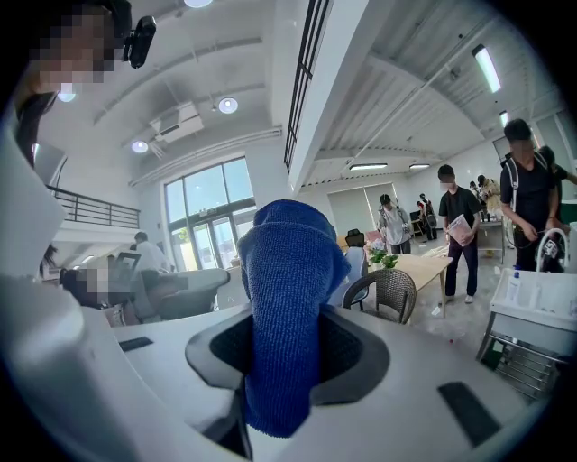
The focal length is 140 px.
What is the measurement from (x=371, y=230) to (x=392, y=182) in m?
2.26

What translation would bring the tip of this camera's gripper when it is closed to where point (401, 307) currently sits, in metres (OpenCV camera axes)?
(0.707, 0.393, 0.532)

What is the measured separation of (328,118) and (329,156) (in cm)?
119.0

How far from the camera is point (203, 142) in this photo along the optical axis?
3631mm

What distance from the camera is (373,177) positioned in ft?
15.51

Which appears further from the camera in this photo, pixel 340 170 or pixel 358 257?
pixel 340 170

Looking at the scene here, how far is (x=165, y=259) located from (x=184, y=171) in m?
3.22

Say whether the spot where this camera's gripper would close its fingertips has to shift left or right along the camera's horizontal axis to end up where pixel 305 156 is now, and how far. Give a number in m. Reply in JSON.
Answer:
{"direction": "right", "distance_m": 0.293}

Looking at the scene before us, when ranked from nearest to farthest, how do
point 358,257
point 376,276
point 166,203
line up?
point 376,276, point 358,257, point 166,203

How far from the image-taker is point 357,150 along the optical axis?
253.1 centimetres

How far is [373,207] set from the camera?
4.81 metres

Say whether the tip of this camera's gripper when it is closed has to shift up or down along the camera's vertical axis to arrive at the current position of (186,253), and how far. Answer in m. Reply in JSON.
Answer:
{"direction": "down", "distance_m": 0.579}

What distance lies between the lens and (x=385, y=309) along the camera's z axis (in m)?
0.84

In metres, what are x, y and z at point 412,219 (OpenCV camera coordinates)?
(5.042, -0.637, 4.393)

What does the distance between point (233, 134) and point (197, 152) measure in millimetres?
1388

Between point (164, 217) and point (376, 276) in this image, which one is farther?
point (164, 217)

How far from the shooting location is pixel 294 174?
3.17m

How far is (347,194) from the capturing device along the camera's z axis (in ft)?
15.49

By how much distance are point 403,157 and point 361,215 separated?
2.44 meters

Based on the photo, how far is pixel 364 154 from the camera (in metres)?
2.63

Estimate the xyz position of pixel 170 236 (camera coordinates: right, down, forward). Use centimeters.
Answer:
(-436.4, 5.6, 411.0)

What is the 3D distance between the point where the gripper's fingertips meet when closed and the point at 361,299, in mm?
1220

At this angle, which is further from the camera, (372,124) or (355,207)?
(355,207)

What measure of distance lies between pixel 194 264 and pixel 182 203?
232.1 cm

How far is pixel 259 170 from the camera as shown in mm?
4302

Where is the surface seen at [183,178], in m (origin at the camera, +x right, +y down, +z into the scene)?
(-4.103, -2.229, 4.295)

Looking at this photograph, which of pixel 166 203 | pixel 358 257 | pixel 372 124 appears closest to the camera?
pixel 358 257
